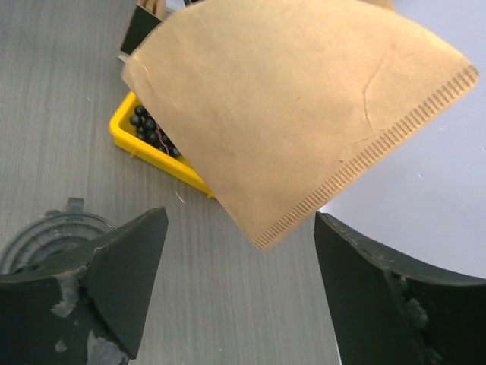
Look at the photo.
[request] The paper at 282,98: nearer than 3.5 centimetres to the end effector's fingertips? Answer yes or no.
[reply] No
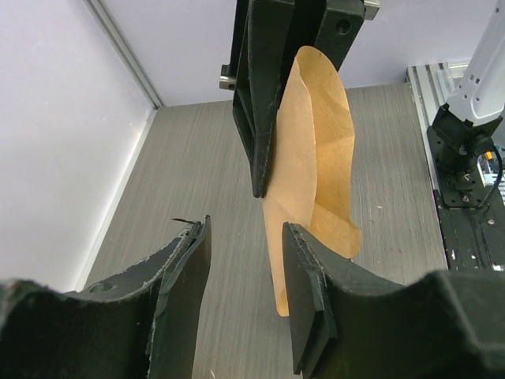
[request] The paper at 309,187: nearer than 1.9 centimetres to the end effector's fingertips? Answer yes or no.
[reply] No
